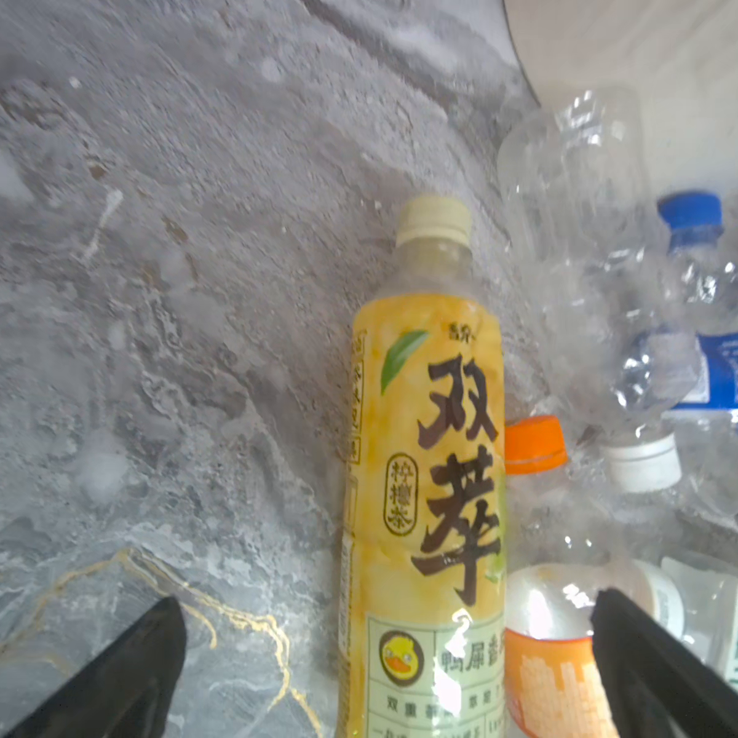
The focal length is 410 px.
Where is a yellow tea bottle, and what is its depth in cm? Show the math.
Location: (422, 447)
Edge pixels: (348, 466), (503, 467)
Apparent span = √((503 - 348)² + (467 - 466)²) = 155 px
Actual span ≈ 5.4 cm
Depth = focal length · actual span / apparent span = 410 · 5.4 / 155 = 14.3 cm
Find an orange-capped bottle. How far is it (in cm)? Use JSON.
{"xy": [535, 443], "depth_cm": 16.6}
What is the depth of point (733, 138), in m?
0.187
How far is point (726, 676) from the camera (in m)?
0.192
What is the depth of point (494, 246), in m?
0.217
